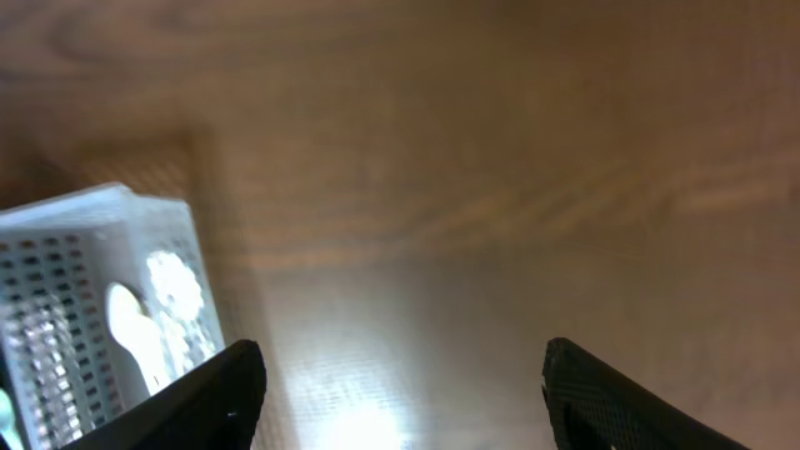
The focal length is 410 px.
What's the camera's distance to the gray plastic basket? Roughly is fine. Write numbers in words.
thirteen inches
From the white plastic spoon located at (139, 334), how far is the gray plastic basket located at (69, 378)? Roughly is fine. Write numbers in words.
two inches
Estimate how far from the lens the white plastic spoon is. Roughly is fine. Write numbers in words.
fifteen inches
